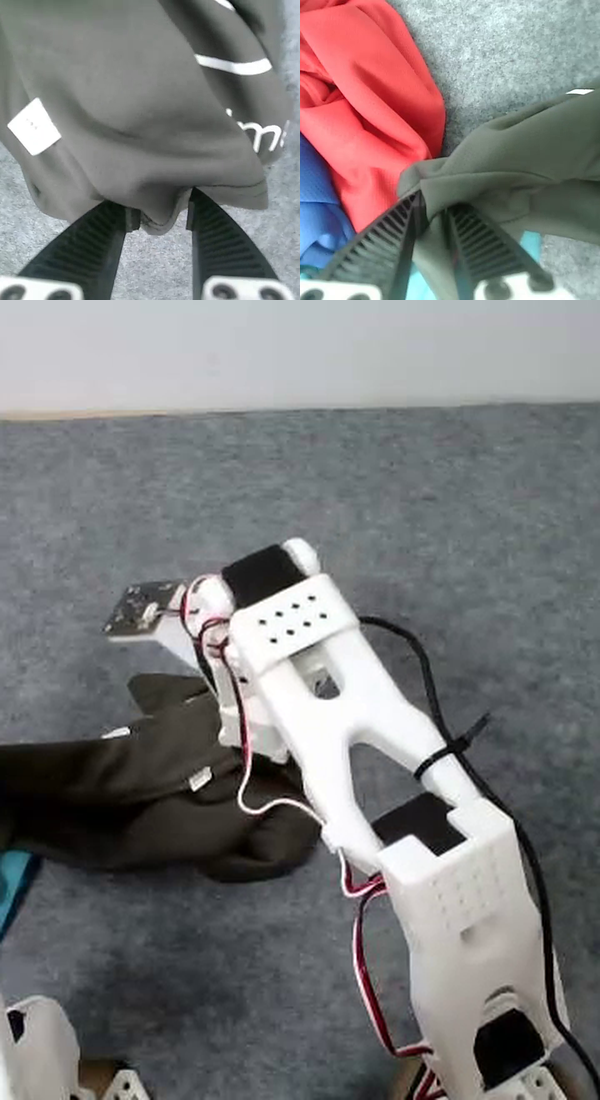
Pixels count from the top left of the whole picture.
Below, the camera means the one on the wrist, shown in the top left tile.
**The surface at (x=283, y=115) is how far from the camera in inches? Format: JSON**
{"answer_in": 5.0}

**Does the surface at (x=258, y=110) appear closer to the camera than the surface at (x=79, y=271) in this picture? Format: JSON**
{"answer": false}

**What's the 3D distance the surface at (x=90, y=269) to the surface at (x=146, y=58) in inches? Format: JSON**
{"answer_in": 3.1}

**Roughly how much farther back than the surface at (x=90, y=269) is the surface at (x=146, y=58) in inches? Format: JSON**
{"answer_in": 1.1}

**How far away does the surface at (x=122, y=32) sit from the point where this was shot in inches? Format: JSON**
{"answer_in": 4.4}

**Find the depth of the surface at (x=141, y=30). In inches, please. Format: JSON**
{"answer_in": 4.4}

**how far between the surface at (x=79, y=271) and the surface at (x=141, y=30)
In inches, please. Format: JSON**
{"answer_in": 3.5}

